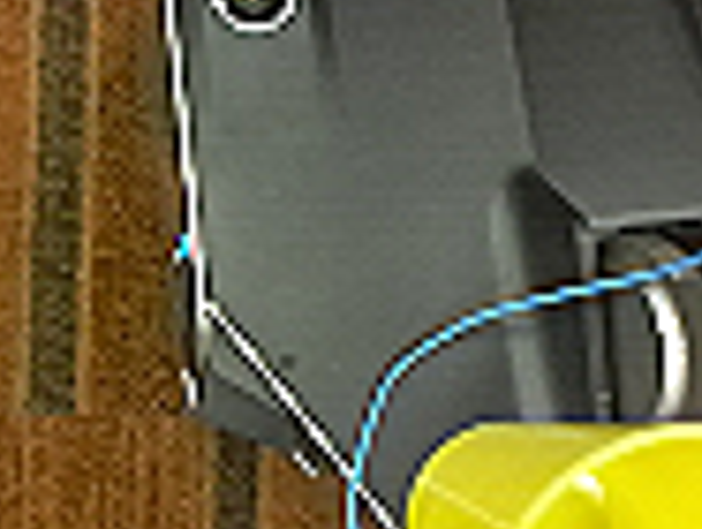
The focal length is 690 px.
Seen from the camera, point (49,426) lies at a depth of 66.0 centimeters.
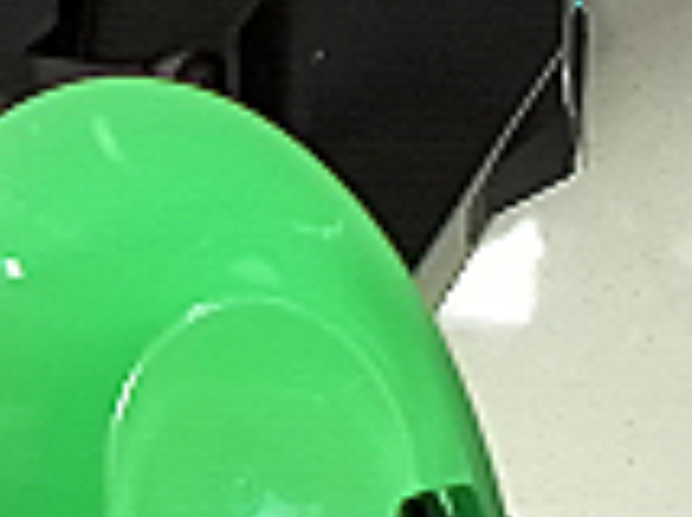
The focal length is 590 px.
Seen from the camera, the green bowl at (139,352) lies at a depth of 19.1 centimeters.
